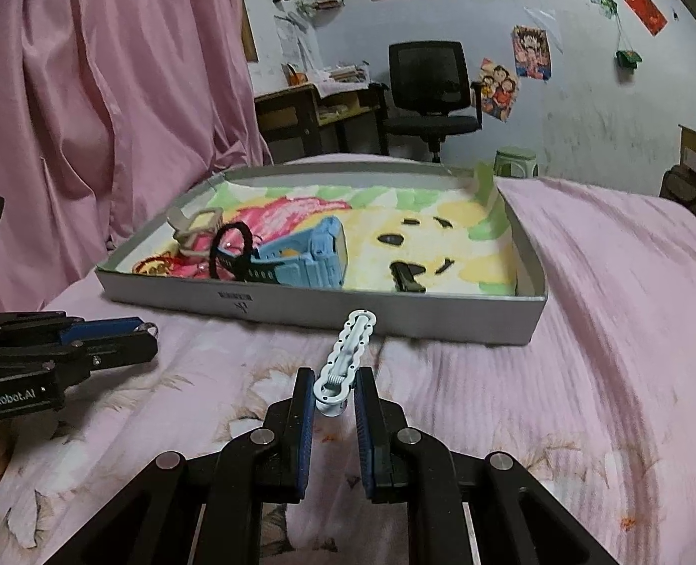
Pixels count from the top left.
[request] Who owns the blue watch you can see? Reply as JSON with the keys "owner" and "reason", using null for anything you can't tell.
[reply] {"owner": null, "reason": "I can't tell who owns the watch from a photo"}
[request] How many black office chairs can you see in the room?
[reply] Just one
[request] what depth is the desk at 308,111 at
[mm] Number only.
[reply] 902
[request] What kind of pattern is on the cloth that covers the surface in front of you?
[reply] Faded leaf or flower shapes
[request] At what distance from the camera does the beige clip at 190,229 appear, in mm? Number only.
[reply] 252
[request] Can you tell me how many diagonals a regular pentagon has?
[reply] Five diagonals
